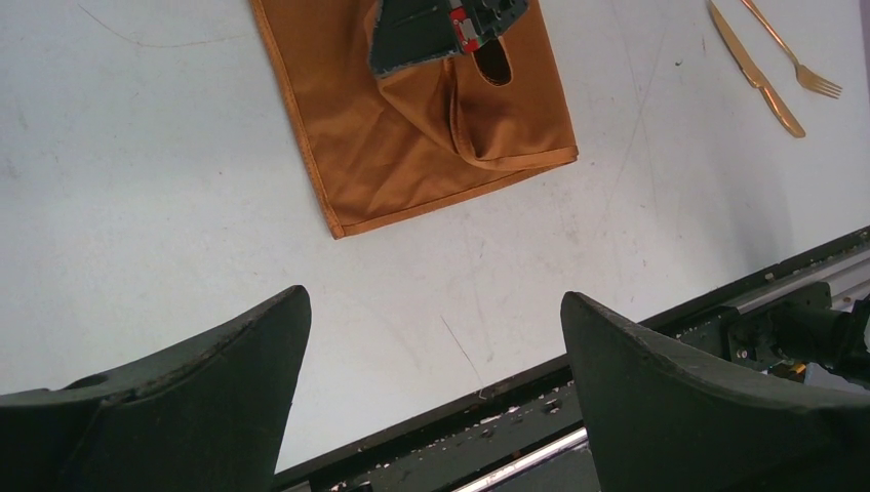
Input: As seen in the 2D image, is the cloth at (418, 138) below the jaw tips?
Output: Nope.
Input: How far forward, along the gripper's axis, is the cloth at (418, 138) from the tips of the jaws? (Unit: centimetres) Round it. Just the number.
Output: 21
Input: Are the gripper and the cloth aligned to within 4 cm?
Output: Nope.
